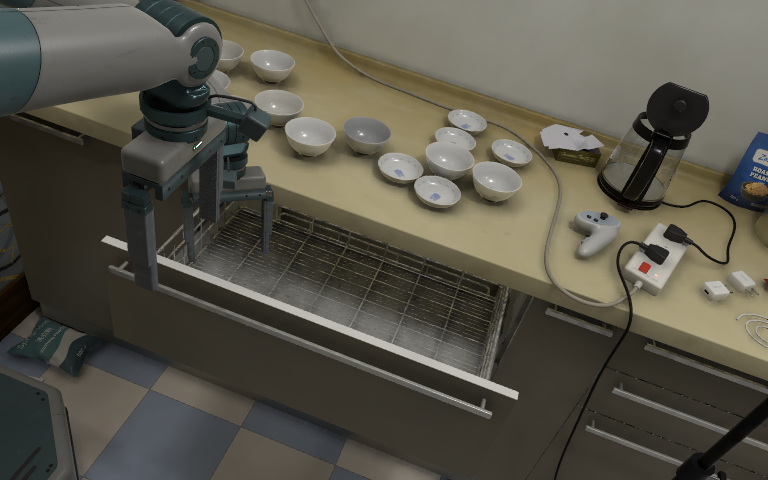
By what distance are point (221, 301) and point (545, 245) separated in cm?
65.6

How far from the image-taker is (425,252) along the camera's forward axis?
1.257m

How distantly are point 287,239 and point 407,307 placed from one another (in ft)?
1.202

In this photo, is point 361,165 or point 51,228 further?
point 51,228

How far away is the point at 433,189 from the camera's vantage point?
53.23 inches

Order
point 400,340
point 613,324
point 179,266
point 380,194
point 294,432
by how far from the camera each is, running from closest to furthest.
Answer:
point 179,266 < point 613,324 < point 380,194 < point 400,340 < point 294,432

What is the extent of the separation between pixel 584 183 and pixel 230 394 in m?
1.200

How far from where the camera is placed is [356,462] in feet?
5.943

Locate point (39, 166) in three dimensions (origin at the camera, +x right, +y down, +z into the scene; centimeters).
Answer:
(-84.7, -18.1, 152.6)

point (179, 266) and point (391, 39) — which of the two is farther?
point (391, 39)

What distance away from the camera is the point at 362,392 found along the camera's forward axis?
3.829 feet

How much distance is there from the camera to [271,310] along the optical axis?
1.106 m

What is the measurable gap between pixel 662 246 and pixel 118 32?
116.3cm

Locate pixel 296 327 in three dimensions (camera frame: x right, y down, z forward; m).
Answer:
(-0.157, 0.157, 1.113)

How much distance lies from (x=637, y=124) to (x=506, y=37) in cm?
40.2

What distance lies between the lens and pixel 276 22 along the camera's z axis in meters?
1.742

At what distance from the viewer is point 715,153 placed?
5.197 ft

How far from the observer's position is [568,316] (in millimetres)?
1260

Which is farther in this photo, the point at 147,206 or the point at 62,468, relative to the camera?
the point at 62,468

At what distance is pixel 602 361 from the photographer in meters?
1.341

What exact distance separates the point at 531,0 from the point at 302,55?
0.629 m

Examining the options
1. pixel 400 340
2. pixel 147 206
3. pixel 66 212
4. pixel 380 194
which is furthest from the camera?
pixel 66 212

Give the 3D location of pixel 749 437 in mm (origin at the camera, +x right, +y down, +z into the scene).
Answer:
(770, 416, 1309)
